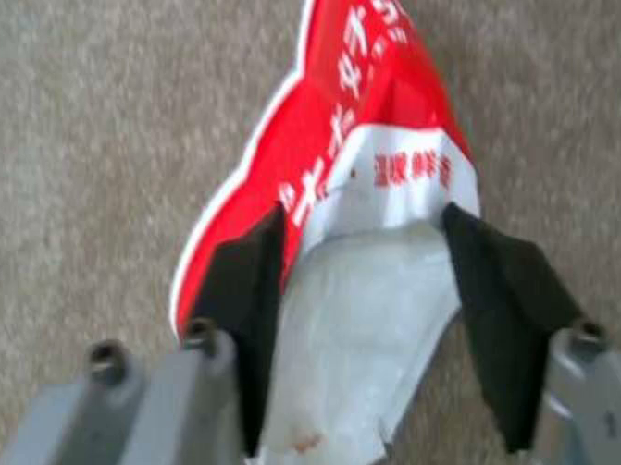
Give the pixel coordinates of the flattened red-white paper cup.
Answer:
[347, 216]

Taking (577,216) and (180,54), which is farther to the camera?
(180,54)

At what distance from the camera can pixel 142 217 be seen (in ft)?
0.897

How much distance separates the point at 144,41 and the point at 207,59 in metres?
0.055

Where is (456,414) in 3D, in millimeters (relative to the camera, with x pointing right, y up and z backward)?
(58, -55, -175)

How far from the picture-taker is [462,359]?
6.92 inches

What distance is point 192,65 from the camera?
0.261 m

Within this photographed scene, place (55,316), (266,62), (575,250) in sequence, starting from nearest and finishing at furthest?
(575,250)
(266,62)
(55,316)

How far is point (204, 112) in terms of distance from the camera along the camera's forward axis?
254 millimetres

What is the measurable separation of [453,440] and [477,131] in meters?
0.094

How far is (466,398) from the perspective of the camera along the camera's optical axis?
174mm

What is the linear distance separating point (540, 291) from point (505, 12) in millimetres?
118

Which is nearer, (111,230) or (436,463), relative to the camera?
(436,463)

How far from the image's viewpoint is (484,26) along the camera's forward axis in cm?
18.0

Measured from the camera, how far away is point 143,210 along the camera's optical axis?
27.3 cm

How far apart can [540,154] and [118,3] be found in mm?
265

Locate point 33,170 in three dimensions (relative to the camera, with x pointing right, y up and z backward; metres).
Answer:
(-0.201, 0.034, -0.335)

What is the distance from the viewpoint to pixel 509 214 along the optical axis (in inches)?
6.68
